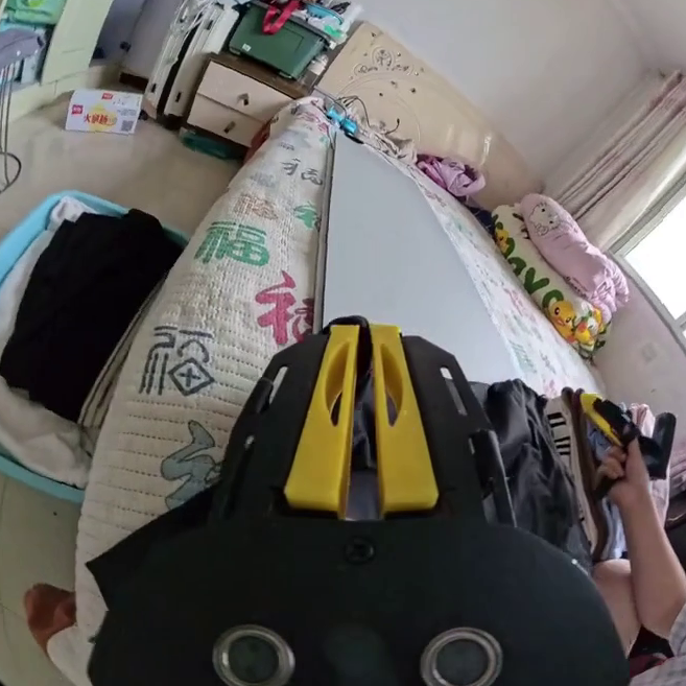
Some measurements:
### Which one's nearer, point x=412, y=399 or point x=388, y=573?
point x=388, y=573

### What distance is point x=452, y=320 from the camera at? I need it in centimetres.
45.7

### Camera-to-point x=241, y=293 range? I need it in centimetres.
27.1

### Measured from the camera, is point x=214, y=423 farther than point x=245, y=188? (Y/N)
N

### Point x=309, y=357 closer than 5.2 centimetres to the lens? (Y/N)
N

